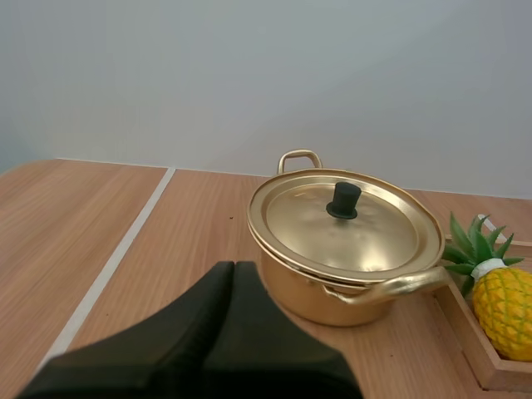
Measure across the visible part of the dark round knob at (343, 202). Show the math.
True size ≈ 3.1 cm
Endpoints: (340, 218), (347, 182)
Size in the image = √((347 − 340)² + (218 − 182)²) = 37 px
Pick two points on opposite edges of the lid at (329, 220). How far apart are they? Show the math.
True size ≈ 16.4 cm
Endpoints: (256, 191), (434, 264)
Size in the image = √((434 − 256)² + (264 − 191)²) = 192 px
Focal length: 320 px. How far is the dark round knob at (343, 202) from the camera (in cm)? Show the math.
Depth = focal length × true size ÷ size in the image = 320 × 3.1 ÷ 37 = 26.8 cm
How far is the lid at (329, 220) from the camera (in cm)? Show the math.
Depth = focal length × true size ÷ size in the image = 320 × 16.4 ÷ 192 = 27.3 cm
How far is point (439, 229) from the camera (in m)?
0.275
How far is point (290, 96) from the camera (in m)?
0.433
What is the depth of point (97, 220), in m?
0.371
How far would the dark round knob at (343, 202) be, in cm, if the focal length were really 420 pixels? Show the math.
Depth = focal length × true size ÷ size in the image = 420 × 3.1 ÷ 37 = 35.2 cm
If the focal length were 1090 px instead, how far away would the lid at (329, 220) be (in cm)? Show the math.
Depth = focal length × true size ÷ size in the image = 1090 × 16.4 ÷ 192 = 93.1 cm
